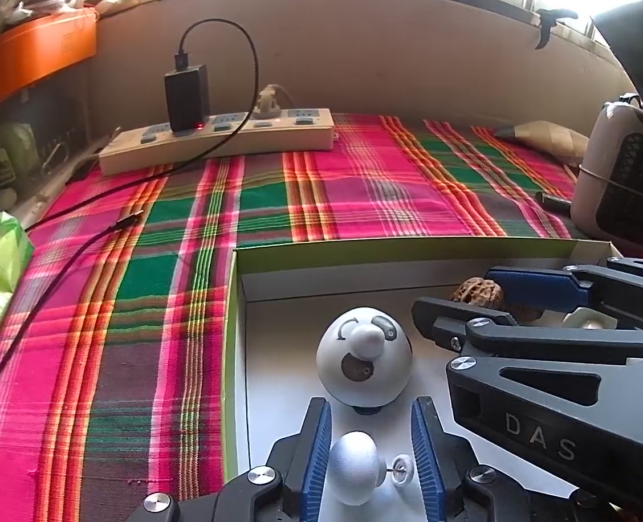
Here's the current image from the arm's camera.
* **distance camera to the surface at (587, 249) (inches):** 7
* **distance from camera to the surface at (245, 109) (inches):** 19
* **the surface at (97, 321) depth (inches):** 7
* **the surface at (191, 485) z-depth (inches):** 4
